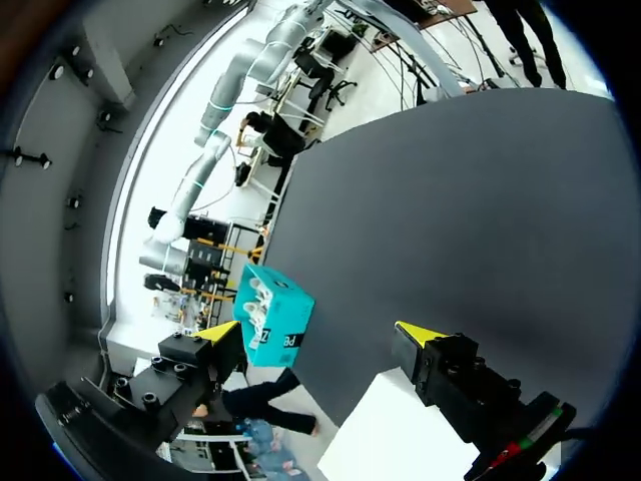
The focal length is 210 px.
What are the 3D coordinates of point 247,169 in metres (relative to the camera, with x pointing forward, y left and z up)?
(2.730, 0.992, 1.068)

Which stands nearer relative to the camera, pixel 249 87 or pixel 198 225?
pixel 198 225

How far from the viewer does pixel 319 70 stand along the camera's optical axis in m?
2.235

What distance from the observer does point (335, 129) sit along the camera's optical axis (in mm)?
2602

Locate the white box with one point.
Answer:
[401,432]

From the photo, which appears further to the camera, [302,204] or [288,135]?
[288,135]

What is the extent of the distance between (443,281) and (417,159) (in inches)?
12.60

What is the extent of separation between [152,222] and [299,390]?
2430 mm

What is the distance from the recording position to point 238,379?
281.6 centimetres

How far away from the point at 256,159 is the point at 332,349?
2677 millimetres

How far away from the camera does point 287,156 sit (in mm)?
2584

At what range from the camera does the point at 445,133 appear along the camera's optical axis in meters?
0.415

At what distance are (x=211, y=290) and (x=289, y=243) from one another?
7.836 feet

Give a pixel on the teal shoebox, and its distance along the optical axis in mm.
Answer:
(272, 316), 617 mm

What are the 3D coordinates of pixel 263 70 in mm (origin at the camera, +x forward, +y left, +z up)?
(439, 157, 504)

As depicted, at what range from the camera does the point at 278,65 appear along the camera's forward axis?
438 mm

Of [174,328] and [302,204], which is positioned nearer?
[302,204]

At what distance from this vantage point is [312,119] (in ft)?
10.098

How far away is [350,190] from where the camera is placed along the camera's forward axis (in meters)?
0.691
